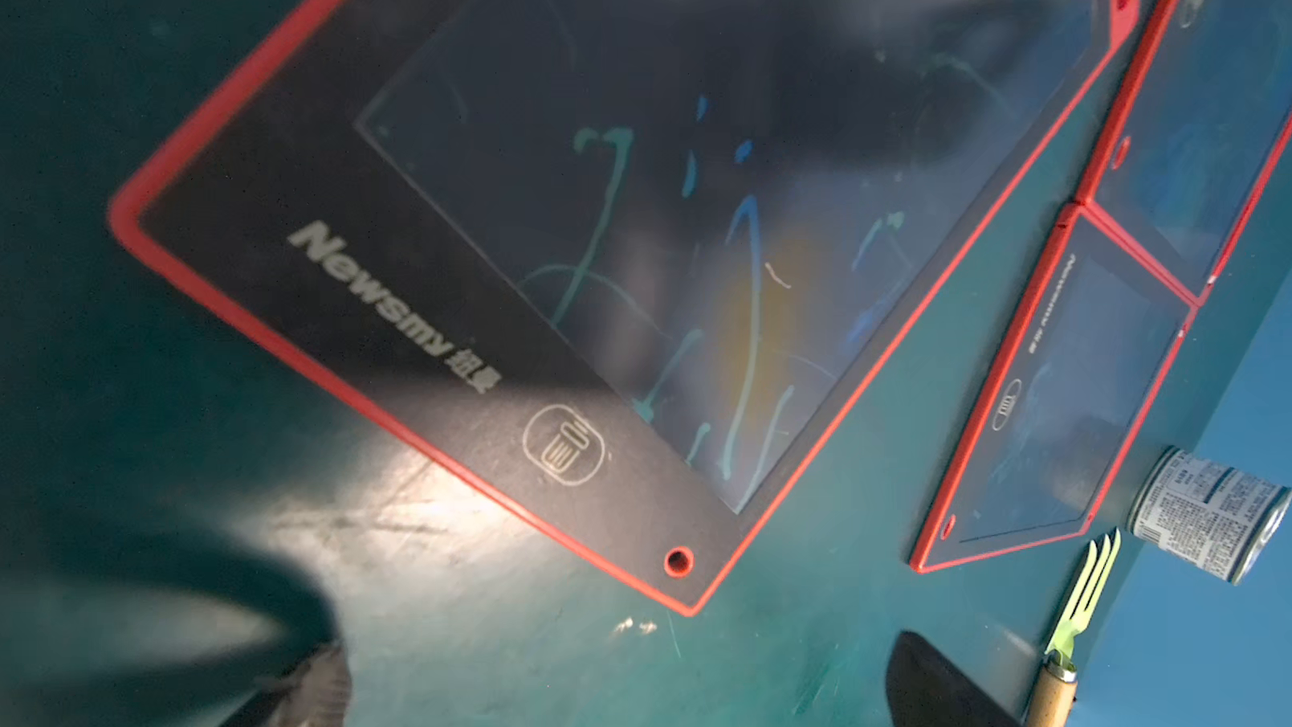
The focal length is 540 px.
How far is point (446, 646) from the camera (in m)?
0.111
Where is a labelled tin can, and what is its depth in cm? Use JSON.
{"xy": [1208, 512], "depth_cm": 36.6}
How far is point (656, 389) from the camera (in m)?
0.118
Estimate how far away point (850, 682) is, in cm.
23.1
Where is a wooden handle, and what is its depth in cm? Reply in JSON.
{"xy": [1053, 687], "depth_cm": 39.7}
